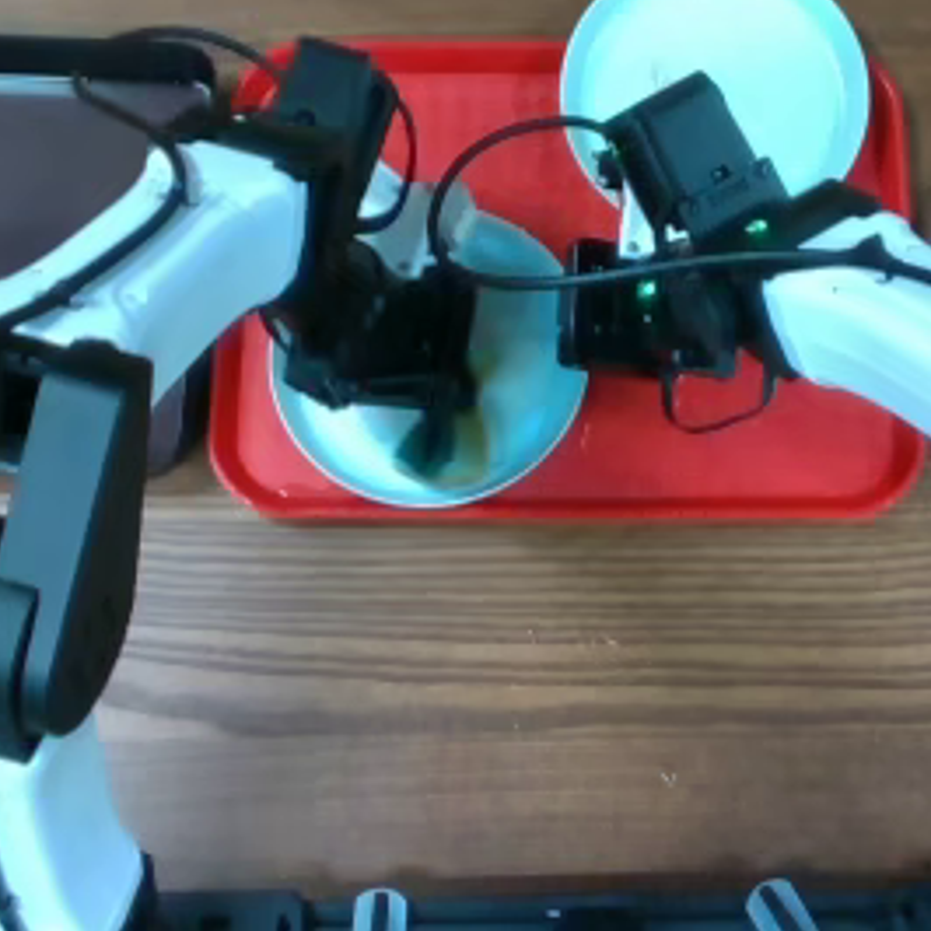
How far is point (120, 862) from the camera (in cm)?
66.9
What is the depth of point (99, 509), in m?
0.48
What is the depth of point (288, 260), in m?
0.66
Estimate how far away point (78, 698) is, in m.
0.51
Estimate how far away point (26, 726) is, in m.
0.49
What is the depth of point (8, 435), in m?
0.52
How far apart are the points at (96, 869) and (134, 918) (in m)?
0.06
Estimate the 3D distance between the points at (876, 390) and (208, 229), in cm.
26.3
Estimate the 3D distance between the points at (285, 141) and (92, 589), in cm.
24.6
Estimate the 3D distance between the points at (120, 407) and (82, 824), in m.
0.22
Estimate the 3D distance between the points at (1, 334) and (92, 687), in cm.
11.7
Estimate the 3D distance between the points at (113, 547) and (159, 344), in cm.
8.0
